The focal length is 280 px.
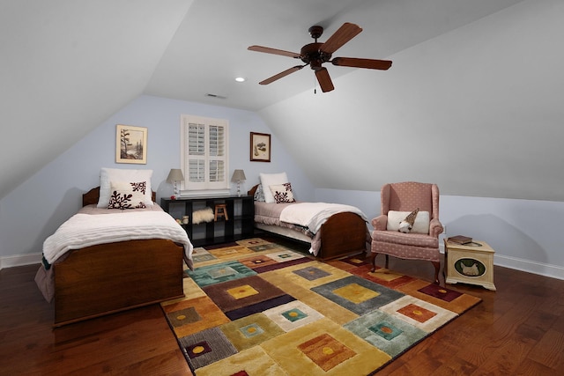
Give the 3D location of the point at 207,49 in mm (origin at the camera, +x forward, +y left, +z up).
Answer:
(2926, 772, 1435)

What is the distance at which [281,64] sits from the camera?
331 cm

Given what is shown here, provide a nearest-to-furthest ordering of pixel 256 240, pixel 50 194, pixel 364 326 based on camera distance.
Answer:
pixel 364 326 → pixel 50 194 → pixel 256 240

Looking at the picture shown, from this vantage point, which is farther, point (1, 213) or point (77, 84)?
point (1, 213)

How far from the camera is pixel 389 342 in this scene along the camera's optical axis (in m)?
1.92

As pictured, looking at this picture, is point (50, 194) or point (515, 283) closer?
point (515, 283)

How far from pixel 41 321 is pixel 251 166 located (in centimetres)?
384

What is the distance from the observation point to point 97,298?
222 centimetres

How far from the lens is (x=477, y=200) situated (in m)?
3.93

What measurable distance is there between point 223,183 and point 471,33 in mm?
4047

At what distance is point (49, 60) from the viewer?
1.44 m

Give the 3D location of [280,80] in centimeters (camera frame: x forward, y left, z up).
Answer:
(382, 2, 146)

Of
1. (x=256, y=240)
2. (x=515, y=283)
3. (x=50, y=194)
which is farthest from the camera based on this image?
(x=256, y=240)

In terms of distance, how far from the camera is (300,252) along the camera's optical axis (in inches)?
165

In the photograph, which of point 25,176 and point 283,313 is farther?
point 25,176

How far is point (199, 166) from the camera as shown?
4.94 meters

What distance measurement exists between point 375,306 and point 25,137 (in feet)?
10.1

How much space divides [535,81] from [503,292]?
78.7 inches

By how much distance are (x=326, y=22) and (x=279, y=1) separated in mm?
491

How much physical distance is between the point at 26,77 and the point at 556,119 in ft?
13.0

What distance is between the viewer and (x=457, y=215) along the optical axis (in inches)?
163

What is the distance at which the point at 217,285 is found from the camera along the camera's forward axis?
2902 mm

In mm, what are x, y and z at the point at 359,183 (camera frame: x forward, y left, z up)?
(5297, -1464, 83)
